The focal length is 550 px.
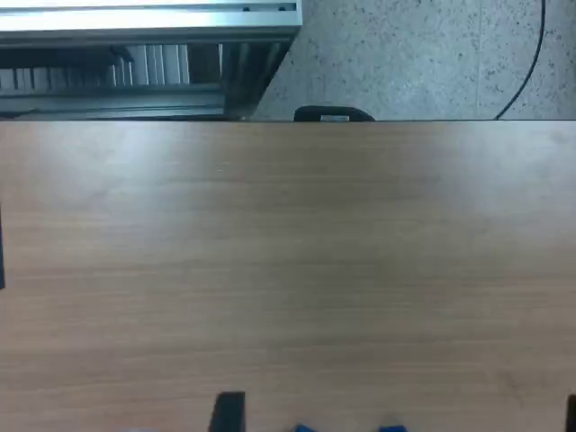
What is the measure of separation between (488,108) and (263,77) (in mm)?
801

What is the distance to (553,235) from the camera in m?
0.568

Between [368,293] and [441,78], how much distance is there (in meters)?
0.854

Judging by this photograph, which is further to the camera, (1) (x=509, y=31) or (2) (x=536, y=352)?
(1) (x=509, y=31)

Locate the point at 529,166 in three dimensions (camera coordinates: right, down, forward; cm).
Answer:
(24.4, -5.1, 56.0)

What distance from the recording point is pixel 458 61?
1.259 m

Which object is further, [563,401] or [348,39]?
[348,39]

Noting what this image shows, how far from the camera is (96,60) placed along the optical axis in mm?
929

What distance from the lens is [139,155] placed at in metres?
0.510

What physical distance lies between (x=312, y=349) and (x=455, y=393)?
157 millimetres

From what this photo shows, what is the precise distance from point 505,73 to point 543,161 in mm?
804

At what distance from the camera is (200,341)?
53.0 centimetres

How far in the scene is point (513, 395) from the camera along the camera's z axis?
0.576m

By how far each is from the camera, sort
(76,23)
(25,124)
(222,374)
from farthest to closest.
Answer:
(222,374) → (25,124) → (76,23)

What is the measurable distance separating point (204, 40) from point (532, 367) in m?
0.459

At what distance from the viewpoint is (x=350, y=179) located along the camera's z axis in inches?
21.15

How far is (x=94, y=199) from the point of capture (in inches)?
20.01

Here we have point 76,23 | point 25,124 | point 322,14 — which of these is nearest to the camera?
point 76,23

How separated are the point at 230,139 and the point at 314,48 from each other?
2.505 feet

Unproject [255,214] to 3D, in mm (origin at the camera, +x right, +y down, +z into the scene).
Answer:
(-31, -3, 528)

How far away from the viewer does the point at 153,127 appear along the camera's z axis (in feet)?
1.674

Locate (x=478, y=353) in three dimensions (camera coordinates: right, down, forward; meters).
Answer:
(0.196, 0.139, 0.568)

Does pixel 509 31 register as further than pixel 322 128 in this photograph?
Yes
